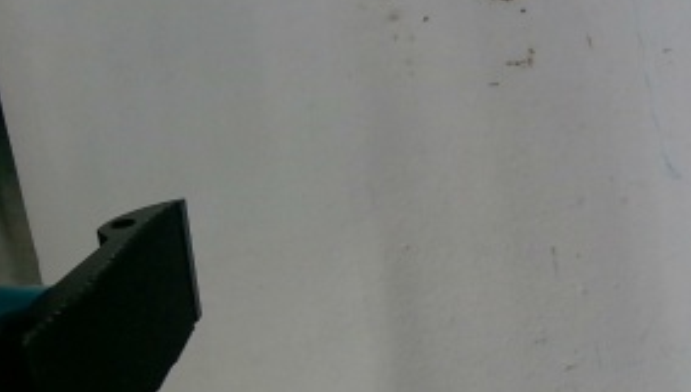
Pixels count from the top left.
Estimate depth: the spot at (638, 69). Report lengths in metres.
0.245

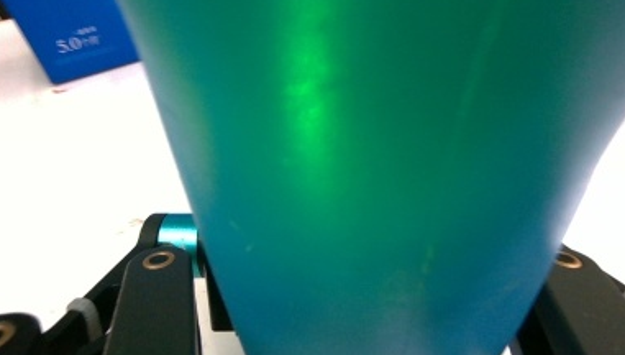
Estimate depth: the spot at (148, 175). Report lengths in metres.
0.223

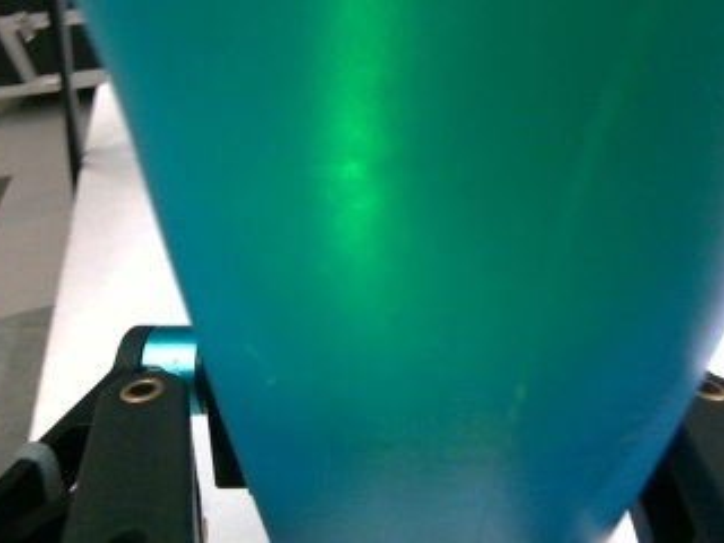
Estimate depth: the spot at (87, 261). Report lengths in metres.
0.291

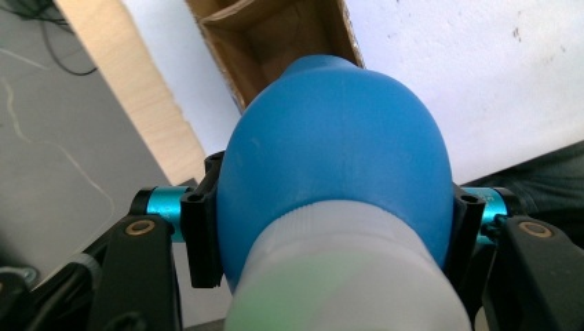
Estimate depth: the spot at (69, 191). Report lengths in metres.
1.375

